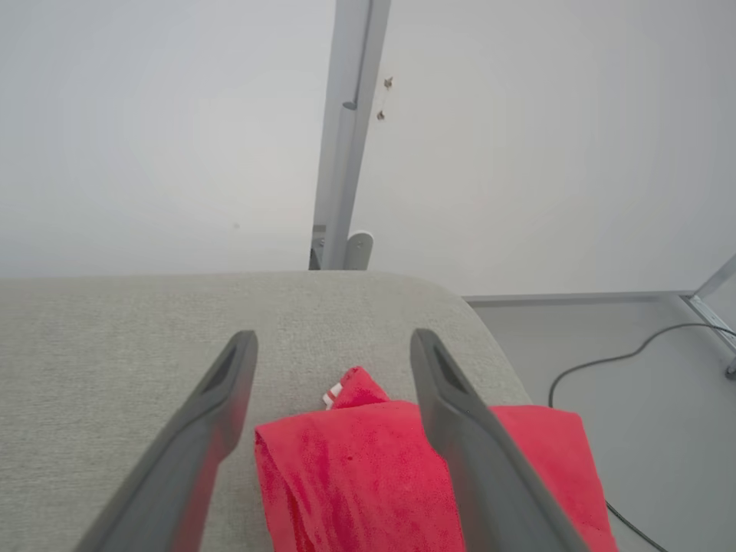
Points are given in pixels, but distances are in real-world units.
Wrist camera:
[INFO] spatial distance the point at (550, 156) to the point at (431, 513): 639 millimeters
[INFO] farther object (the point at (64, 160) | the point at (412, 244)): the point at (412, 244)
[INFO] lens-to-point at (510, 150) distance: 634 millimeters
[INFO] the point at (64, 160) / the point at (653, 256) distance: 1189 millimeters
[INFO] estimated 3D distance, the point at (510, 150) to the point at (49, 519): 691 millimeters
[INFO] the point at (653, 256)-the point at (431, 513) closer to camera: the point at (431, 513)
